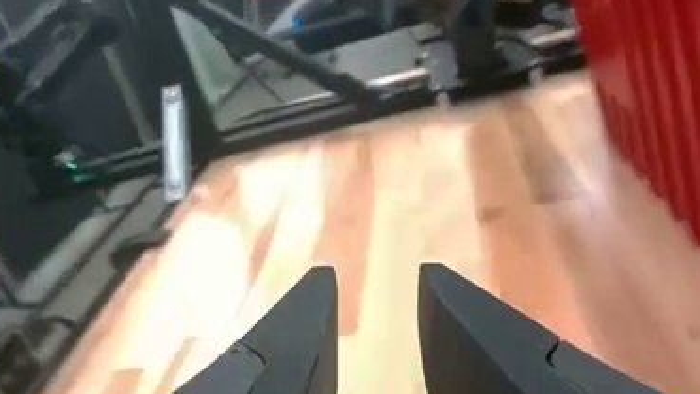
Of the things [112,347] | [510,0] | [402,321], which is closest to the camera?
[402,321]

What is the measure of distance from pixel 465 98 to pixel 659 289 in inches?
16.30

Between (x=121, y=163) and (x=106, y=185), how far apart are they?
38 millimetres

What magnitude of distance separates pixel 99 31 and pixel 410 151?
24.26 inches

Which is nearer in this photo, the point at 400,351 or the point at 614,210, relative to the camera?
the point at 400,351

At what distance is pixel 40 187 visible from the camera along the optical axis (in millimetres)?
841

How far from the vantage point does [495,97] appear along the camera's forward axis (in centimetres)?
70.4

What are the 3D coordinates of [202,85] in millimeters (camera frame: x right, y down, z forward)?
(-187, -141, 761)

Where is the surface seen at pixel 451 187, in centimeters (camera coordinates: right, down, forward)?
(8.7, -0.8, 53.1)

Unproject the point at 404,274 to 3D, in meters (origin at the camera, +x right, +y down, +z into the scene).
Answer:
(0.037, 0.054, 0.432)

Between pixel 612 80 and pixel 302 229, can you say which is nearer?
pixel 612 80

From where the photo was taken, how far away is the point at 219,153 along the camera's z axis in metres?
0.797

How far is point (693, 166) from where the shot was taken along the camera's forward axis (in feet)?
1.121

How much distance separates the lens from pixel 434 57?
78.6 centimetres

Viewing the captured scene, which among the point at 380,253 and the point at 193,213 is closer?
the point at 380,253

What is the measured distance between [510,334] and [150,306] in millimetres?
461

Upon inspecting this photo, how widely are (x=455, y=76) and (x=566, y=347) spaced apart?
0.674 m

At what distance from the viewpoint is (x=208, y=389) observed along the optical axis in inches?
2.45

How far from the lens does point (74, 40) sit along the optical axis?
922 millimetres

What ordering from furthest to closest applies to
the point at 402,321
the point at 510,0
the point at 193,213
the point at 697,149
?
the point at 193,213 → the point at 510,0 → the point at 402,321 → the point at 697,149

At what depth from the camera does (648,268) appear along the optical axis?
0.366m

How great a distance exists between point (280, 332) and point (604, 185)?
433 millimetres

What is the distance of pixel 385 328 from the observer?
383mm
